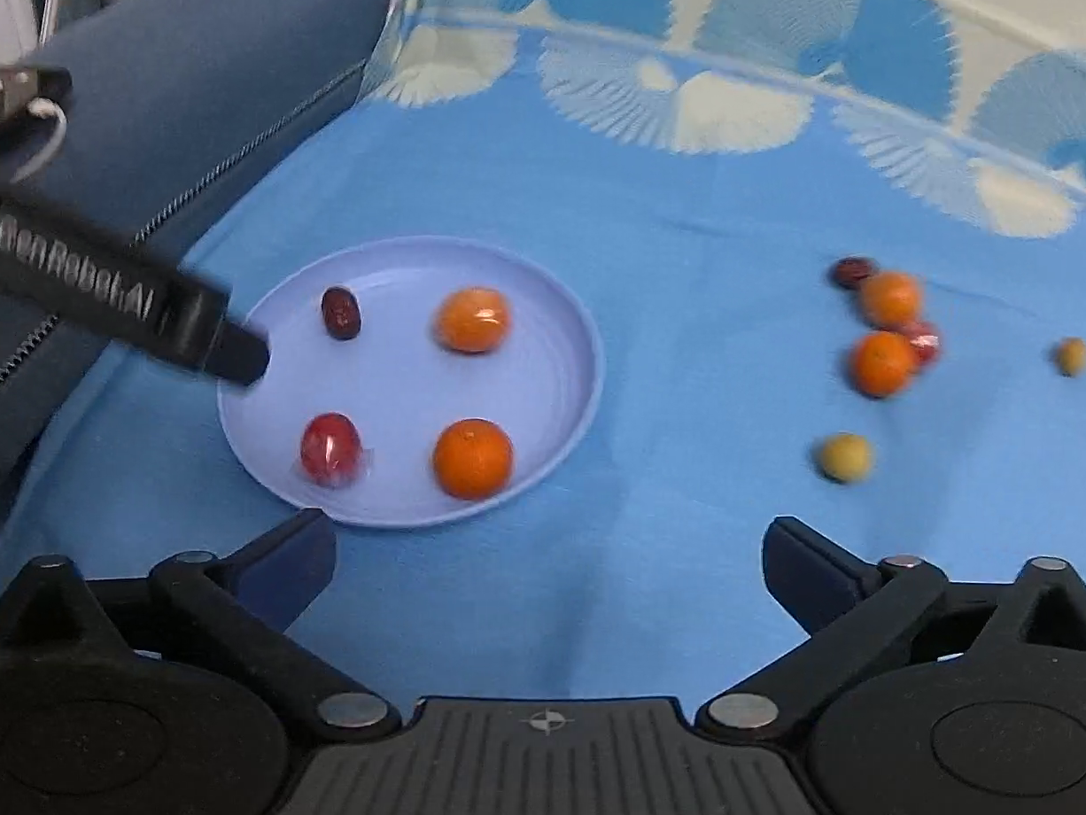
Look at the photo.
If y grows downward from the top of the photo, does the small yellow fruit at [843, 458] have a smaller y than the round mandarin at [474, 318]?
no
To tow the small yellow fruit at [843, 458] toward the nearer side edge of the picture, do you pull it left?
no
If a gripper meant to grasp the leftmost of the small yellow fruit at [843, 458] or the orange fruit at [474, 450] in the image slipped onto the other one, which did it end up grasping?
the small yellow fruit
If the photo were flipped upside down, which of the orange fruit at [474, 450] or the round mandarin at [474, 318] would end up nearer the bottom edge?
the round mandarin
